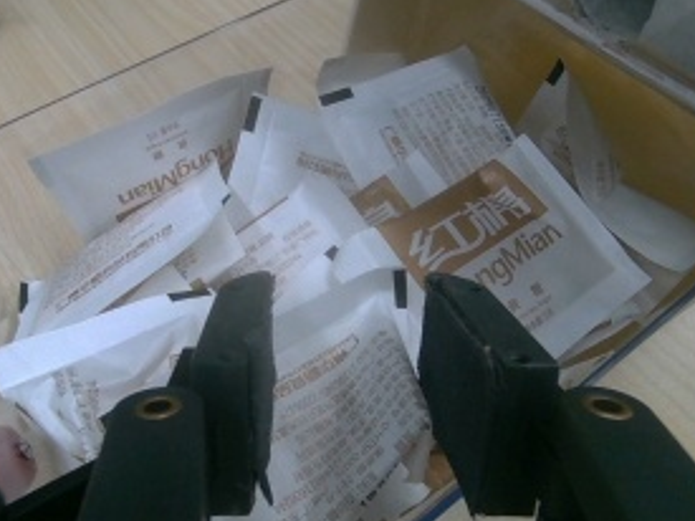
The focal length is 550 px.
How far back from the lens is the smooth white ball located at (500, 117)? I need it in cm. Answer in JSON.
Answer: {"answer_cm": null}
